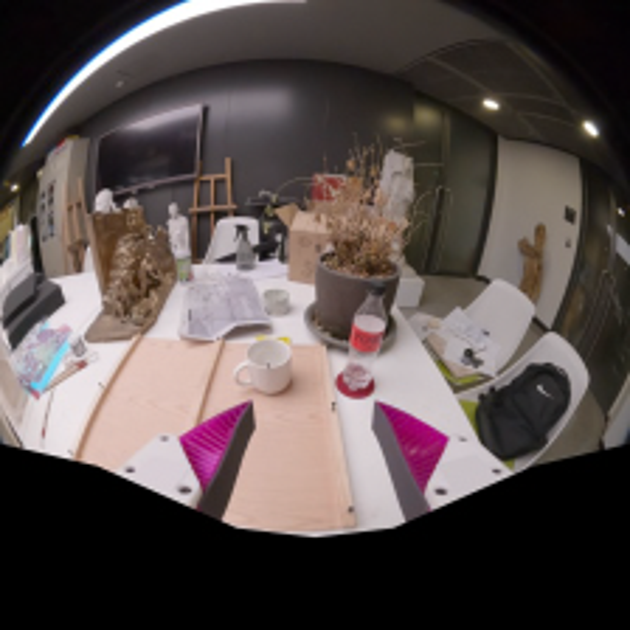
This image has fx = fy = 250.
Where along the depth axis is the point at 153,262, counting from the camera? No need to be exact. Say it as you would aloud.
=> seventy centimetres
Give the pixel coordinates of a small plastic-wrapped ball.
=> small plastic-wrapped ball not visible
How much distance separates the camera from the white table located at 417,386? No need to be exact. Say it as you would aloud.
=> fifty-three centimetres
Depth estimate for the point at 389,389, please. No need to be exact. Say it as you would aloud.
=> fifty-two centimetres
